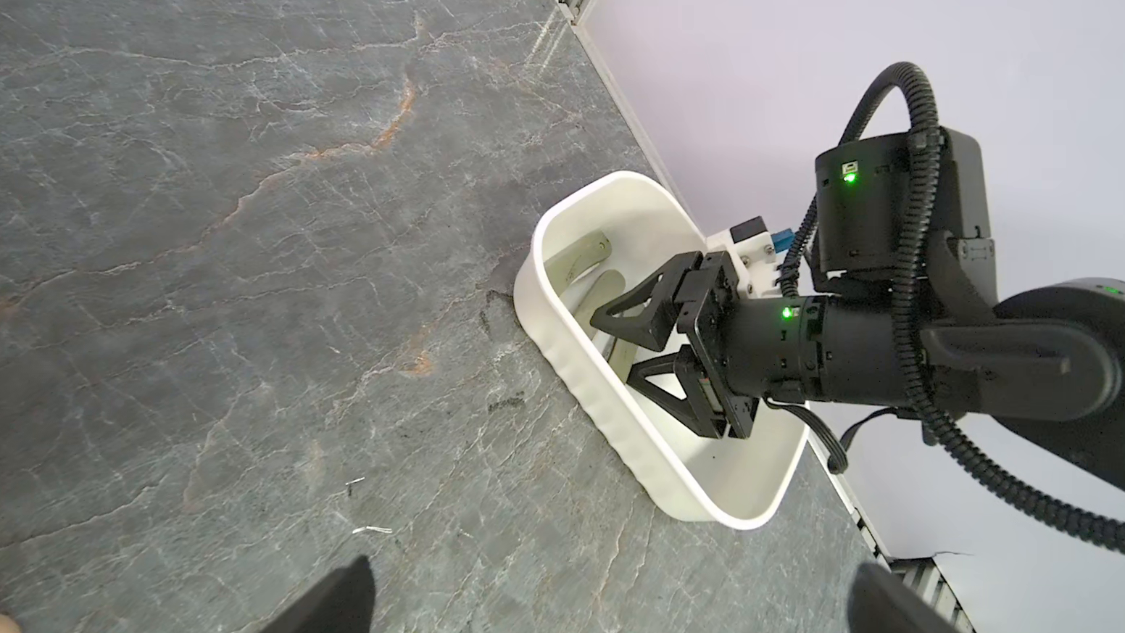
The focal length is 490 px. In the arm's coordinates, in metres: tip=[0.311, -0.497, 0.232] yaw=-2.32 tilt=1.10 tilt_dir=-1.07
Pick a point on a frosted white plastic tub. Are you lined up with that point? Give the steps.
Frosted white plastic tub: pixel (620, 205)
Where the gripper would land if it went straight down: (376, 617)
Gap right in the picture ≈ 0.117 m
Gap up in the picture ≈ 0.271 m
Picture right, in the arm's axes = (cos(yaw), sin(yaw)) = (cos(-2.32), sin(-2.32)) = (-0.681, -0.732)
Picture up, in the arm's axes = (-sin(yaw), cos(yaw)) = (0.732, -0.681)
Move = gap right × picture right + gap up × picture up = 0.117 × (-0.681, -0.732) + 0.271 × (0.732, -0.681) = (0.119, -0.270) m
Goal = tip + move = (0.311, -0.497) + (0.119, -0.270) = (0.430, -0.767) m
Length of the move = √(0.119² + (-0.270)²) = 0.295 m
Lined up (within 0.02 m)? 0.295 ≥ 0.02, so no
